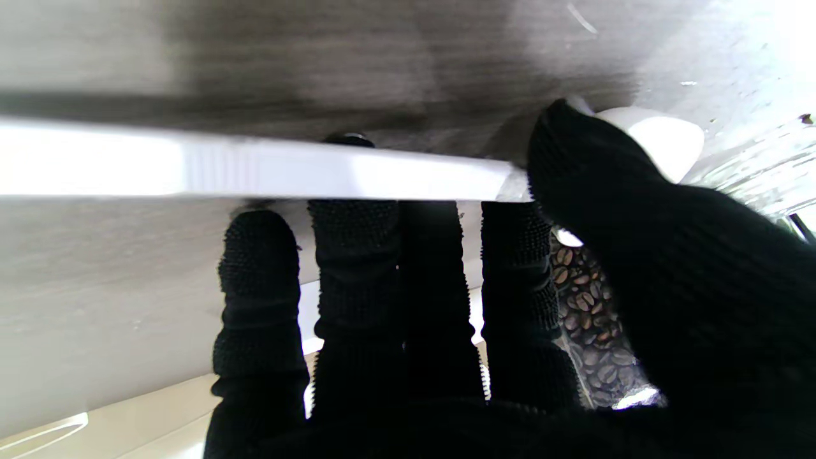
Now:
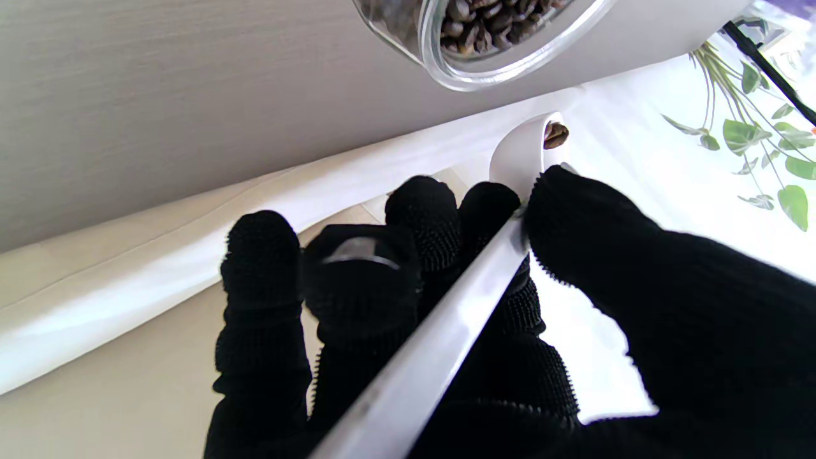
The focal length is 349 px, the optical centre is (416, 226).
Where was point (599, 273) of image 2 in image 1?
on the gripper
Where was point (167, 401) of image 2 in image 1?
out of view
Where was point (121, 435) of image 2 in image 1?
out of view
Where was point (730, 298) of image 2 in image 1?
on the gripper
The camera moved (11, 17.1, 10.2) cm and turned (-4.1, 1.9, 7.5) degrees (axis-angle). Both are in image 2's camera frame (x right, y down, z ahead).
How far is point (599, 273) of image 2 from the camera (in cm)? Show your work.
Same point in image 1: it moves with the camera, so can't triangulate
Estimated depth ≈ 6.8 cm
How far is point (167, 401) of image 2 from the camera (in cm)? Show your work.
Same point in image 1: out of view, so can't triangulate
Estimated depth ≈ 28.8 cm
